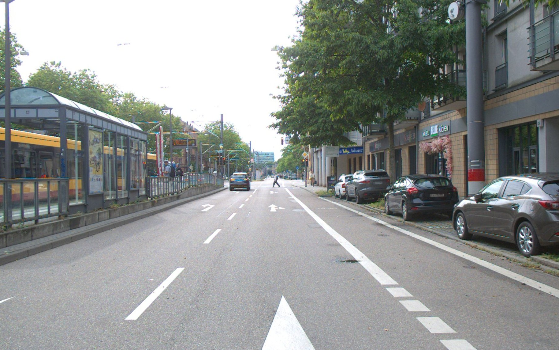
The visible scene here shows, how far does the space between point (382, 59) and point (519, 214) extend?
1116 centimetres

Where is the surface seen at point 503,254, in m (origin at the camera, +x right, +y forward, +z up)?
(4.21, 9.26, -1.43)

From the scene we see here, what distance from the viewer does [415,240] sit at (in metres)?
11.3

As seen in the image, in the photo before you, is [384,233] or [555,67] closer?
[384,233]

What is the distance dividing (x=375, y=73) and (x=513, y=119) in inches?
239

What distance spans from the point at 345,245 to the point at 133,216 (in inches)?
325

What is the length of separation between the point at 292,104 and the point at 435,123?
454 inches

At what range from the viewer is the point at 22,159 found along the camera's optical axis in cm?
2620

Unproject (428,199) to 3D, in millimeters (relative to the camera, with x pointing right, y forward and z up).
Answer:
(4785, 15767, -759)

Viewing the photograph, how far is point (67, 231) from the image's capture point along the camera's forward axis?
38.4 ft

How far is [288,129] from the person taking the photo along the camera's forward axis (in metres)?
35.1

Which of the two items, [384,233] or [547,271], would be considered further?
[384,233]

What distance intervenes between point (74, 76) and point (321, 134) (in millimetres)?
54653

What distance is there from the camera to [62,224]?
11.7m

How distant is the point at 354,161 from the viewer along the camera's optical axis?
5523 centimetres

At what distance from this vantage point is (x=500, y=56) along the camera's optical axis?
20314mm

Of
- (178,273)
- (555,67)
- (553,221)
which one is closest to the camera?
(178,273)

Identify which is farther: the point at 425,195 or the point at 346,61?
the point at 346,61

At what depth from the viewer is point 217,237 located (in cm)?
1186

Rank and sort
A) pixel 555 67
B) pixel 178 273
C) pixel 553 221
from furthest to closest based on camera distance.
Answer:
pixel 555 67, pixel 553 221, pixel 178 273

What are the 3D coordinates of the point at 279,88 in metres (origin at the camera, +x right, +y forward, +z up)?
(0.03, 37.52, 6.25)

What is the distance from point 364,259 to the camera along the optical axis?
29.2 ft

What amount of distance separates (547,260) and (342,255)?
3436mm
